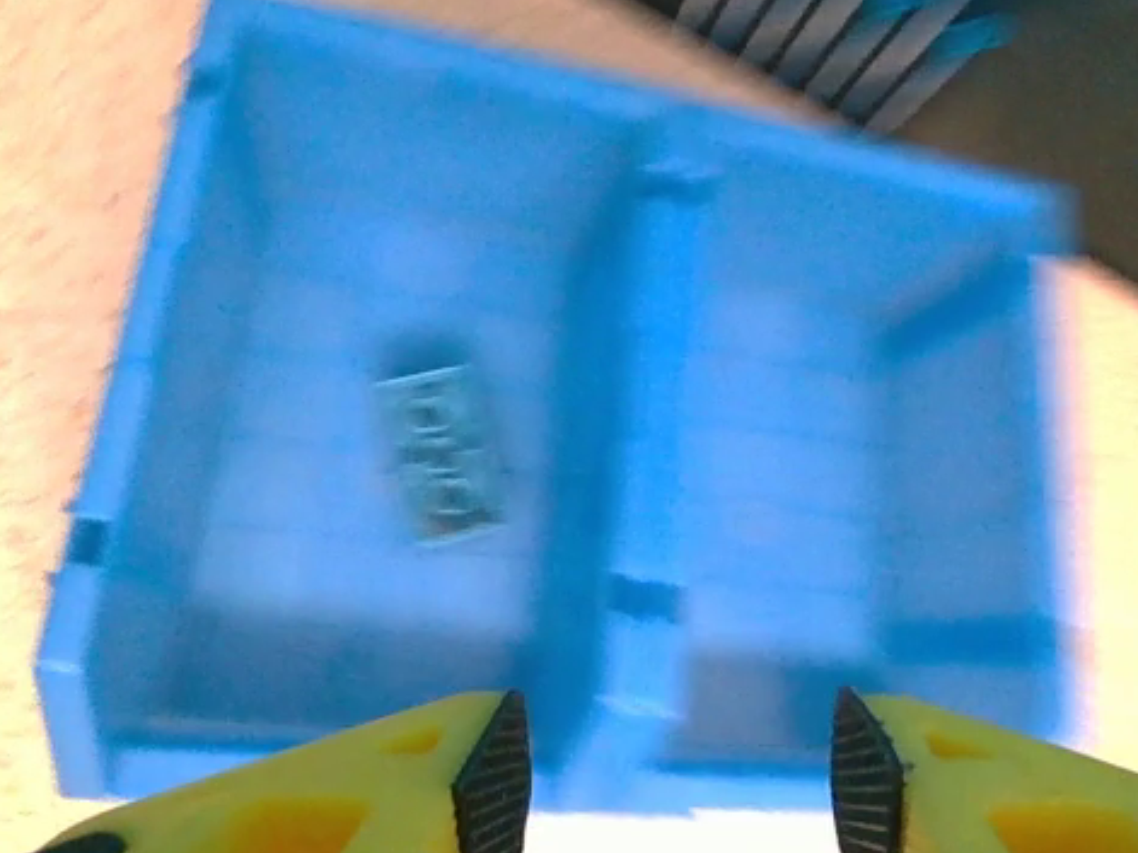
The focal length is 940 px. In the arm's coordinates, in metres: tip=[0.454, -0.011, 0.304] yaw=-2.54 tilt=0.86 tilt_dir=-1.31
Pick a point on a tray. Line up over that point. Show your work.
Tray: pixel (626, 349)
Spot straight below the gripper: (405, 718)
Error right in the image ≈ 0.049 m
Error up in the image ≈ 0.116 m
Image right, in the arm's axes = (cos(yaw), sin(yaw)) = (cos(-2.54), sin(-2.54)) = (-0.824, -0.566)
Image up, in the arm's axes = (-sin(yaw), cos(yaw)) = (0.566, -0.824)
Move = error right × image right + error up × image up = 0.049 × (-0.824, -0.566) + 0.116 × (0.566, -0.824) = (0.025, -0.123) m
Goal = tip + move = (0.454, -0.011) + (0.025, -0.123) = (0.479, -0.134) m
Length of the move = √(0.025² + (-0.123)²) = 0.126 m
Already lined up (within 0.02 m)? 0.126 ≥ 0.02, so no
